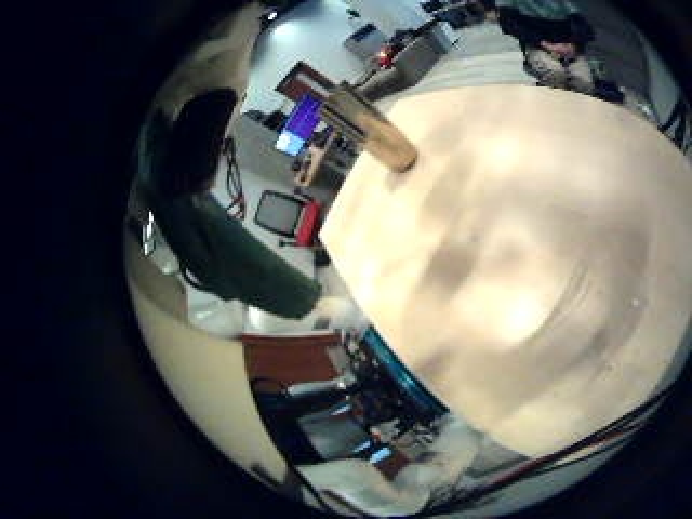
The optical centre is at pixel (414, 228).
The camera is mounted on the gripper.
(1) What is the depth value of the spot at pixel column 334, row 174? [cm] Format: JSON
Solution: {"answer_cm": 220.0}
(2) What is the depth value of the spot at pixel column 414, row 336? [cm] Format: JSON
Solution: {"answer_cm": 29.5}
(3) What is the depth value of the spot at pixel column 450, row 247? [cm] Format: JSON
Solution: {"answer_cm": 31.3}
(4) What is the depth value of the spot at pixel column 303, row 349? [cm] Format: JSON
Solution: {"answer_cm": 101.2}
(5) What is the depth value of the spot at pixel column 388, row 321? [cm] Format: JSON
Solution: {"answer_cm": 34.3}
